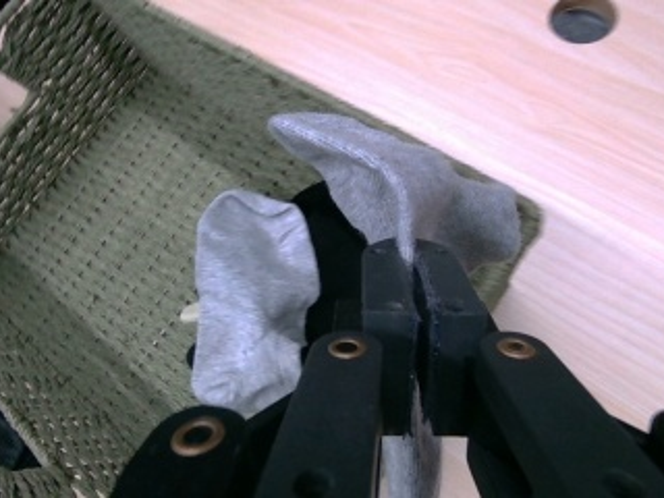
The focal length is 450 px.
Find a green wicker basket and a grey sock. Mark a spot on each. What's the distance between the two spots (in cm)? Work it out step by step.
Green wicker basket: pixel (61, 223), depth ≈ 38.8 cm
Grey sock: pixel (256, 274), depth ≈ 26.7 cm
Gap across the image ≈ 20.2 cm
Depth gap = 38.8 − 26.7 = 12.1 cm
Distance = √(gap across the image² + depth gap²) = √(20.2² + 12.1²) = 23.5 cm
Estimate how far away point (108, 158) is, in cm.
39.8
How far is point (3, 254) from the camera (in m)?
0.39
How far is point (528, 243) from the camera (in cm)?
19.9
